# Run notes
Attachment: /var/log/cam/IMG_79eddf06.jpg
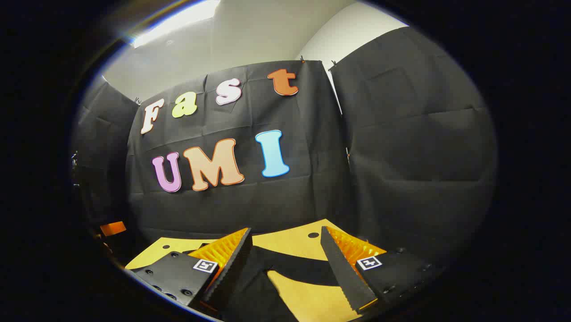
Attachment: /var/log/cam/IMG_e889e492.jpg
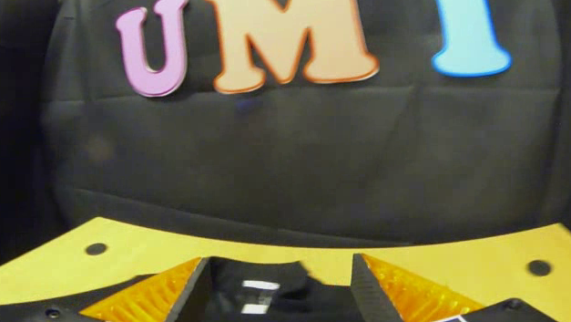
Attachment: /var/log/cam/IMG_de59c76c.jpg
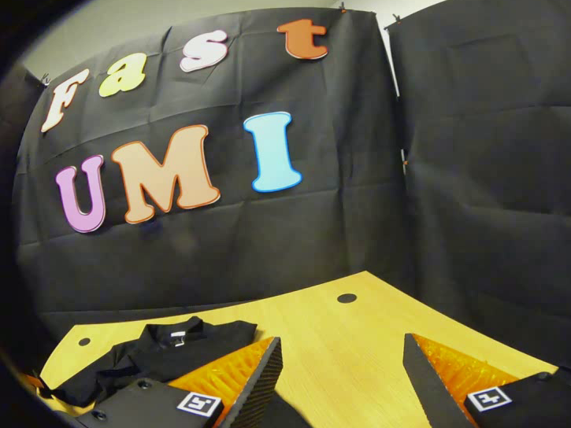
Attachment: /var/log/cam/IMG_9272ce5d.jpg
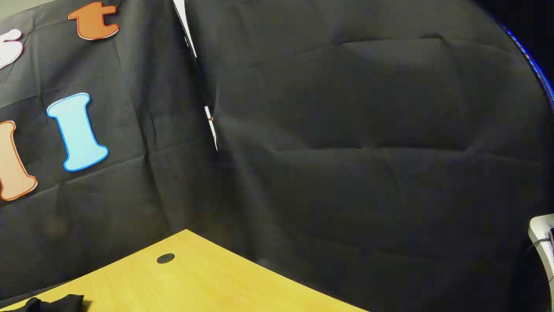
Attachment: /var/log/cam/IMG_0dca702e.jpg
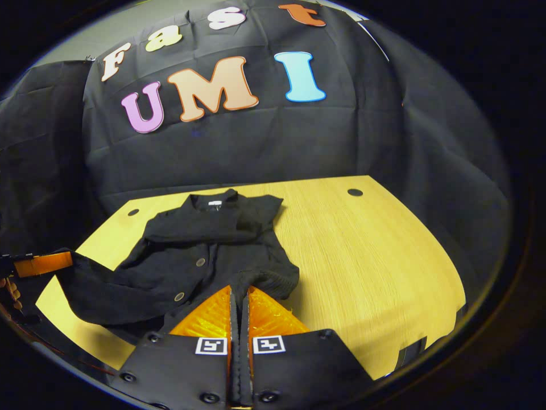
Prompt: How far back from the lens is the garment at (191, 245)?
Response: About 371 millimetres from the camera.

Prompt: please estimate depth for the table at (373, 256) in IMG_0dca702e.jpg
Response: It's about 323 millimetres away.

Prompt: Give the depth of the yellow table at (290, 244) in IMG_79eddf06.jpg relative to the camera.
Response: 607 millimetres.

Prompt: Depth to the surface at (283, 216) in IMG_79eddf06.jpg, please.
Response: That's 834 millimetres.

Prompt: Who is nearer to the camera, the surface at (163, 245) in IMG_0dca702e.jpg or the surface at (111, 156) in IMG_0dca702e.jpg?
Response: It's the surface at (163, 245) in IMG_0dca702e.jpg.

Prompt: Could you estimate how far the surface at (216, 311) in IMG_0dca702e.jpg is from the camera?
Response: Maybe 95 millimetres.

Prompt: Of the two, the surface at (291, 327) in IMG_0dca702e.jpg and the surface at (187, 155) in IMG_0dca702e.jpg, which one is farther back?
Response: I think the surface at (187, 155) in IMG_0dca702e.jpg.

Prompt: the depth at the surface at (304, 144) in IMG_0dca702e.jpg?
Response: It's about 734 millimetres away.

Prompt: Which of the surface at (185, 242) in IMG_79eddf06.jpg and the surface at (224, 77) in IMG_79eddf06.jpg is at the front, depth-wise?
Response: The surface at (185, 242) in IMG_79eddf06.jpg, I think.

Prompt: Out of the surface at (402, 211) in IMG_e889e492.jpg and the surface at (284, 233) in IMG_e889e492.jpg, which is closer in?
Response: The surface at (402, 211) in IMG_e889e492.jpg is nearer the lens.

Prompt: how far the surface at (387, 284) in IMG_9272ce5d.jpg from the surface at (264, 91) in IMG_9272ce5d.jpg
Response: Around 821 millimetres.

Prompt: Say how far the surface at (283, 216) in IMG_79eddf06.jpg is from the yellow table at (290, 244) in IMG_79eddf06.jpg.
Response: My estimate is 243 millimetres.

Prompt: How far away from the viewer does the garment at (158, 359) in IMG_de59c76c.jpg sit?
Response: Looks like 394 millimetres.

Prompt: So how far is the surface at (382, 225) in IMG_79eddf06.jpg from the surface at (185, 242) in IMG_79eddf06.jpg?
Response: The distance is about 1228 millimetres.

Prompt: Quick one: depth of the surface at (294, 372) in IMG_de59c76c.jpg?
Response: It's 365 millimetres away.

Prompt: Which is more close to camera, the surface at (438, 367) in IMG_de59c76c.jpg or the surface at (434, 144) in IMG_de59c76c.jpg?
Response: It looks like the surface at (438, 367) in IMG_de59c76c.jpg is nearer.

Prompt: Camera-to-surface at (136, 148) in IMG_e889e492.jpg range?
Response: Roughly 731 millimetres.

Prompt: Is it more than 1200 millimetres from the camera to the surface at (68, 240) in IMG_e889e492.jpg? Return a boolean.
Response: False

